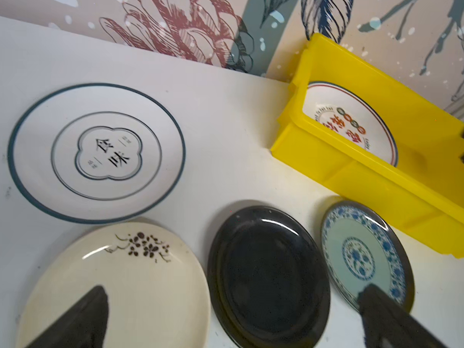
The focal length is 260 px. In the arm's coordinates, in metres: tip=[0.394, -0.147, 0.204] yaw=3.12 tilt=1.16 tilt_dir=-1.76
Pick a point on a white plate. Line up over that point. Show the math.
White plate: at (156, 290)
Where the gripper would land: (154, 340)
Gap right in the picture ≈ -0.004 m
Gap up in the picture ≈ 0.038 m
Picture right, in the arm's axes = (cos(yaw), sin(yaw)) = (cos(3.12), sin(3.12)) = (-1.000, 0.022)
Picture up, in the arm's axes = (-sin(yaw), cos(yaw)) = (-0.022, -1.000)
Move = gap right * picture right + gap up * picture up = -0.004 * (-1.000, 0.022) + 0.038 * (-0.022, -1.000) = (0.003, -0.038) m
Goal = tip + move = (0.394, -0.147) + (0.003, -0.038) = (0.397, -0.185) m
Length of the move = sqrt(0.003^2 + (-0.038)^2) = 0.038 m
Lined up already (within 0.02 m)? 0.038 >= 0.02, so no
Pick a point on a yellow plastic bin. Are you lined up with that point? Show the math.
Yellow plastic bin: at (429, 196)
Where the gripper would land: (154, 340)
Gap right in the picture ≈ 0.313 m
Gap up in the picture ≈ 0.142 m
Picture right, in the arm's axes = (cos(yaw), sin(yaw)) = (cos(3.12), sin(3.12)) = (-1.000, 0.022)
Picture up, in the arm's axes = (-sin(yaw), cos(yaw)) = (-0.022, -1.000)
Move = gap right * picture right + gap up * picture up = 0.313 * (-1.000, 0.022) + 0.142 * (-0.022, -1.000) = (-0.316, -0.135) m
Goal = tip + move = (0.394, -0.147) + (-0.316, -0.135) = (0.078, -0.282) m
Length of the move = sqrt((-0.316)^2 + (-0.135)^2) = 0.344 m
Lined up (within 0.02 m)? 0.344 >= 0.02, so no
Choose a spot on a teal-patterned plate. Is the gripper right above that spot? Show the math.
Teal-patterned plate: at (363, 250)
Where the gripper would land: (154, 340)
Gap right in the picture ≈ 0.274 m
Gap up in the picture ≈ 0.102 m
Picture right, in the arm's axes = (cos(yaw), sin(yaw)) = (cos(3.12), sin(3.12)) = (-1.000, 0.022)
Picture up, in the arm's axes = (-sin(yaw), cos(yaw)) = (-0.022, -1.000)
Move = gap right * picture right + gap up * picture up = 0.274 * (-1.000, 0.022) + 0.102 * (-0.022, -1.000) = (-0.276, -0.096) m
Goal = tip + move = (0.394, -0.147) + (-0.276, -0.096) = (0.118, -0.243) m
Length of the move = sqrt((-0.276)^2 + (-0.096)^2) = 0.292 m
Lined up (within 0.02 m)? 0.292 >= 0.02, so no
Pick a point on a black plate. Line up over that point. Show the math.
Black plate: at (266, 266)
Where the gripper would land: (154, 340)
Gap right in the picture ≈ 0.118 m
Gap up in the picture ≈ 0.069 m
Picture right, in the arm's axes = (cos(yaw), sin(yaw)) = (cos(3.12), sin(3.12)) = (-1.000, 0.022)
Picture up, in the arm's axes = (-sin(yaw), cos(yaw)) = (-0.022, -1.000)
Move = gap right * picture right + gap up * picture up = 0.118 * (-1.000, 0.022) + 0.069 * (-0.022, -1.000) = (-0.120, -0.066) m
Goal = tip + move = (0.394, -0.147) + (-0.120, -0.066) = (0.274, -0.213) m
Length of the move = sqrt((-0.120)^2 + (-0.066)^2) = 0.137 m
Lined up already (within 0.02 m)? 0.137 >= 0.02, so no
